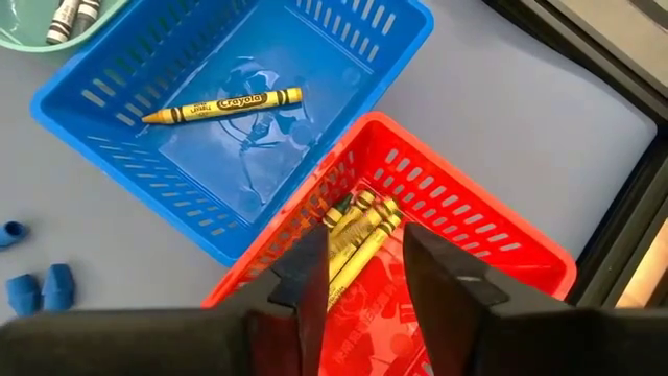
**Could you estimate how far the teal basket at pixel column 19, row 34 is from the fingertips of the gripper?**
23.1 centimetres

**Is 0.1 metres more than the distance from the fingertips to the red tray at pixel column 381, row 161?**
yes

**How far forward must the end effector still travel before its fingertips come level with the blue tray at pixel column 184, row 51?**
10.7 centimetres

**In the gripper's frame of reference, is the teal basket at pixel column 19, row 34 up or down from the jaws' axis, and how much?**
up: 6.8 centimetres

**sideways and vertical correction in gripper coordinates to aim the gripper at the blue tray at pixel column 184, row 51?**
left: 9.3 centimetres, up: 6.0 centimetres

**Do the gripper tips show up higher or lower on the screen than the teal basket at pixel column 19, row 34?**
lower

